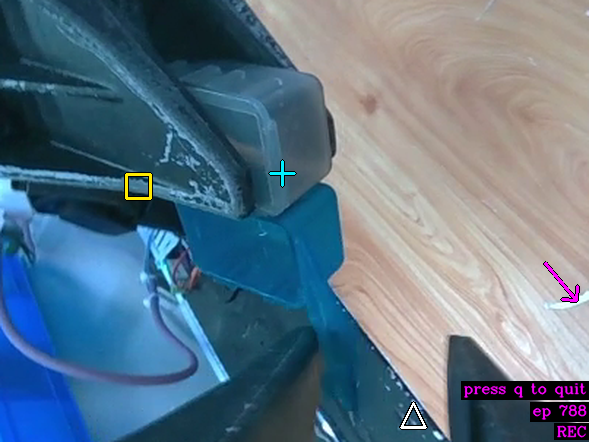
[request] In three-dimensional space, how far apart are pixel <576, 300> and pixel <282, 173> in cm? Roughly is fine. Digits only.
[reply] 23
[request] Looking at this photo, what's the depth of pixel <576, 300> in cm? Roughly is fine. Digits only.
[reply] 31
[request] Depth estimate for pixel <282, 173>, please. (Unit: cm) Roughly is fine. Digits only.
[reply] 14
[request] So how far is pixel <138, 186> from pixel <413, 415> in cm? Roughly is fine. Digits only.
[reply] 27
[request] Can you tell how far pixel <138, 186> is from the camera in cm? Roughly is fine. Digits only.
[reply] 16
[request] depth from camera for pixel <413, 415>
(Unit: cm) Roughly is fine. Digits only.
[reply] 37
